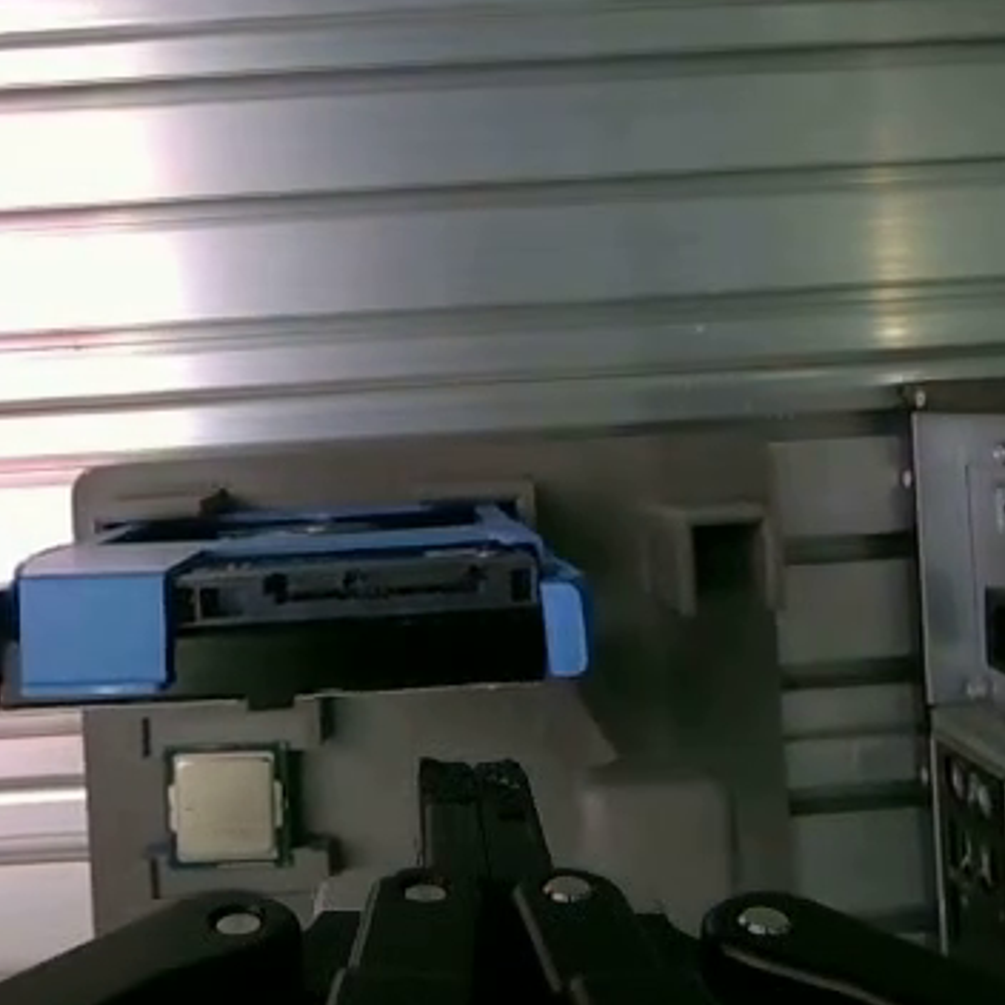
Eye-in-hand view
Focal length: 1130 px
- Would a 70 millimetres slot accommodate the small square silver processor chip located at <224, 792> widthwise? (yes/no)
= Yes.
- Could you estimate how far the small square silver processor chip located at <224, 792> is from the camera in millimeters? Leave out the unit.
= 336
